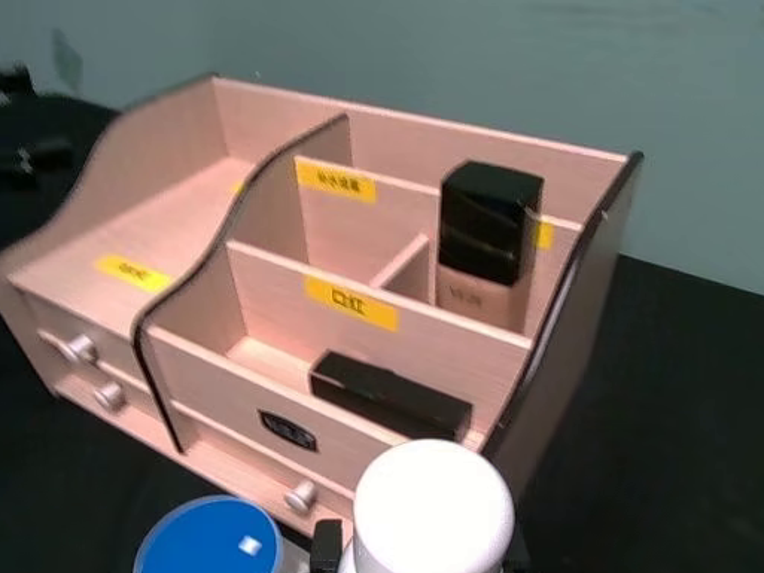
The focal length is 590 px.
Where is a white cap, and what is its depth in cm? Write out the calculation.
Pixel: (434, 514)
Endpoints: (354, 506), (504, 555)
Apparent size = √((504 - 354)² + (555 - 506)²) = 158 px
True size ≈ 3.2 cm
Depth = focal length × true size / apparent size = 590 × 3.2 / 158 = 11.9 cm
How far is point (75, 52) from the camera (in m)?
0.72
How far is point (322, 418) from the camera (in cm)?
22.6
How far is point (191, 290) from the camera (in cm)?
27.8
